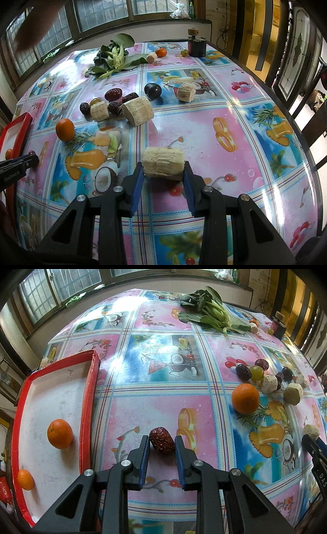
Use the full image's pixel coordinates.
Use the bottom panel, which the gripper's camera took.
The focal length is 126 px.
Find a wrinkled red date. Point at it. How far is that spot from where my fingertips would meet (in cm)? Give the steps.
Where the fingertips would meet: pixel (162, 439), depth ≈ 13.1 cm
Wrinkled red date: pixel (162, 441), depth ≈ 10.7 cm
Ahead = object depth − fingertip depth = 10.7 − 13.1 = -2.4 cm
Right of the fingertips ≈ 0.1 cm
Down from the fingertips ≈ -0.5 cm
Total distance = √(ahead² + right² + down²) = √((-2.4)² + 0.1² + (-0.5)²) = 2.5 cm
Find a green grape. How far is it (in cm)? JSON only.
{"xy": [257, 372], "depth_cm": 13.4}
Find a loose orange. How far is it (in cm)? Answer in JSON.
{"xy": [245, 398], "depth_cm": 10.8}
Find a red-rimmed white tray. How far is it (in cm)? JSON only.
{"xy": [88, 411], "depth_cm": 11.8}
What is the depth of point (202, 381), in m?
0.151
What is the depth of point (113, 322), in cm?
21.0
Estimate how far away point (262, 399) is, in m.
0.133
